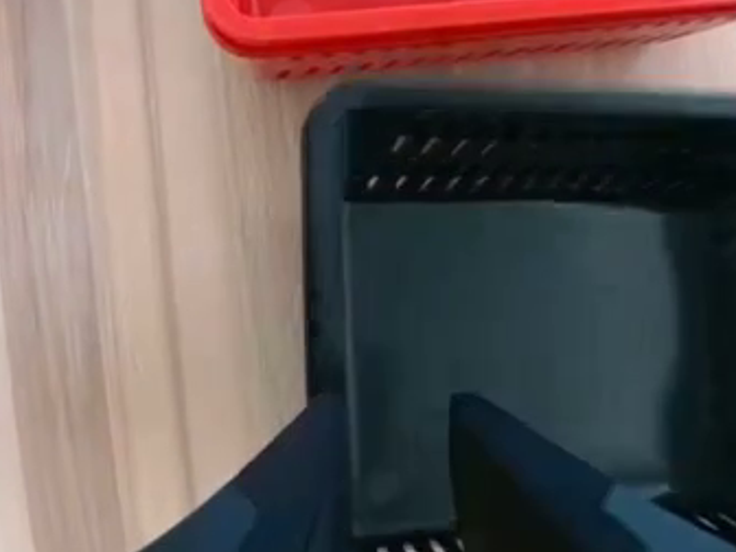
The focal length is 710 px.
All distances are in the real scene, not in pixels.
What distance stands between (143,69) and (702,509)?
242mm

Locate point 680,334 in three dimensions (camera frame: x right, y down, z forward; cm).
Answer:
(10.9, 2.1, 25.2)

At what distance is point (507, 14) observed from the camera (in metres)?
0.148

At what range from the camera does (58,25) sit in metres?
0.226

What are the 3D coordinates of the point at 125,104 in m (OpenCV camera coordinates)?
(-0.080, -0.056, 0.231)

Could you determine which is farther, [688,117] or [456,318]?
[456,318]

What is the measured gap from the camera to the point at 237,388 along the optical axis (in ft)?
0.779

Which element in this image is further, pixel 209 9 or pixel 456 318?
pixel 456 318

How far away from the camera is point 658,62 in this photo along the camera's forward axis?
27.4cm

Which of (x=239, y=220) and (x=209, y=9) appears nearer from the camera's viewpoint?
(x=209, y=9)

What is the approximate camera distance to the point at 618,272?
24.9 cm

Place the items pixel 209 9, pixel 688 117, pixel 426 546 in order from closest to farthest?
pixel 209 9 → pixel 688 117 → pixel 426 546

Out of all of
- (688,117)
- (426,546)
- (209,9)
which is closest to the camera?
(209,9)

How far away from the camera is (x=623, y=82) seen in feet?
0.886

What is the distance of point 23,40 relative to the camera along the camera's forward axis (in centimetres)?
22.4

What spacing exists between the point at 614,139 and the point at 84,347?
170 mm

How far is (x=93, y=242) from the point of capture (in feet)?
0.745

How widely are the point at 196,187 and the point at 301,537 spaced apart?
18.9 centimetres

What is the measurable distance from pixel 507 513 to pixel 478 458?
0.010 metres

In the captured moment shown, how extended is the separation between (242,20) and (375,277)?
111 mm

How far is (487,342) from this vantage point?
0.781 feet

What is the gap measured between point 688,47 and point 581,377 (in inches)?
5.34

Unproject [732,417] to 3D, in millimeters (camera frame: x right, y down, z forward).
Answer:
(129, 50, 253)
